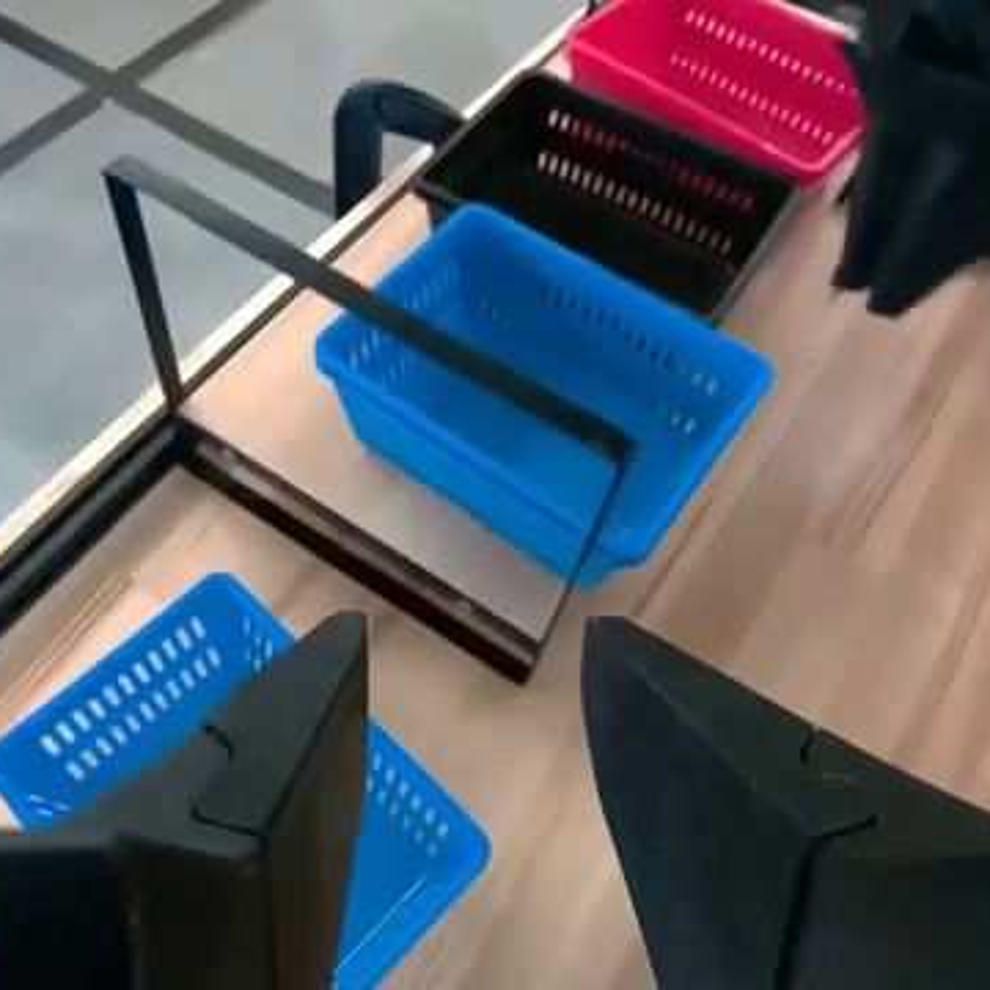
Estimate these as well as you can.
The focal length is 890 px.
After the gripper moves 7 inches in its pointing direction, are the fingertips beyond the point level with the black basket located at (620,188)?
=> no
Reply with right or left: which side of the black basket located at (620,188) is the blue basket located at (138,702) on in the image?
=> left
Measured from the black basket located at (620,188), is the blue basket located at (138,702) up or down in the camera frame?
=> down
